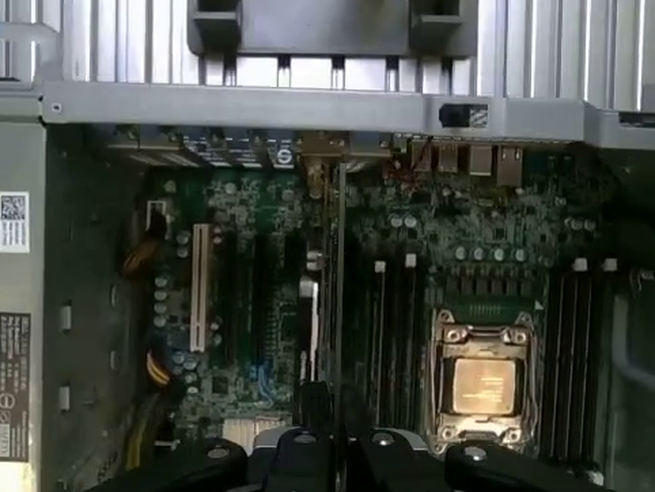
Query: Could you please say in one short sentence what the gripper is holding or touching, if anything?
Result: The gripper appears to be holding a thin, upright, board-like item seen edge-on.
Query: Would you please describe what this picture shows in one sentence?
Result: The picture looks into an open computer case, showing a green motherboard with a processor, slots, cables and metal casing, with a black gripper at the bottom edge.
Query: What's the range from the camera to the surface at (248,3) (cm)?
Result: roughly 37 cm
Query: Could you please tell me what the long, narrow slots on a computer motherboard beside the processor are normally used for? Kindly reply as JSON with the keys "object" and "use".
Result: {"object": "memory slots", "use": "holding RAM modules and connecting them to the motherboard"}
Query: Between the surface at (313,400) and the surface at (371,296), which is further from where the shot was taken?
Result: the surface at (371,296)
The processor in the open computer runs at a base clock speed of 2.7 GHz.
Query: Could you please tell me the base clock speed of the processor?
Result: The processor's base clock speed is 2.7 GHz.
